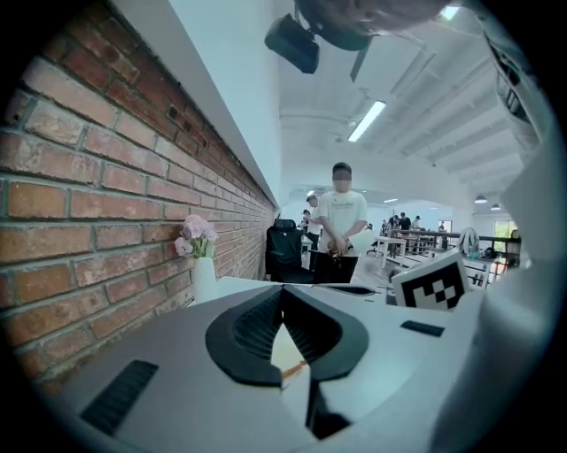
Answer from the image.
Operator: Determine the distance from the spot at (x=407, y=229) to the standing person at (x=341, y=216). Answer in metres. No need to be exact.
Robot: About 4.26 m
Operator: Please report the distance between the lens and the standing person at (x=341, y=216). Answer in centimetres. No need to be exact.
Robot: About 107 cm
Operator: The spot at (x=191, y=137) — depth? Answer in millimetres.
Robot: About 348 mm
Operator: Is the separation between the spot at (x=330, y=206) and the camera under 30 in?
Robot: No
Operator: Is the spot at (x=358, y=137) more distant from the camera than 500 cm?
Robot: No
